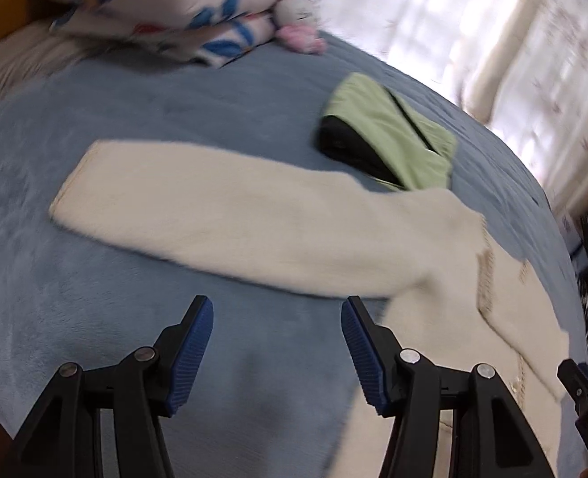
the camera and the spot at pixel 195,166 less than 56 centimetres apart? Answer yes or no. Yes.
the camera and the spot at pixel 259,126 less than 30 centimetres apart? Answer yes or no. No.
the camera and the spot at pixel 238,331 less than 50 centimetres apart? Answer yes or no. Yes.
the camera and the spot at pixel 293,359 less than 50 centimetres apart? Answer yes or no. Yes.
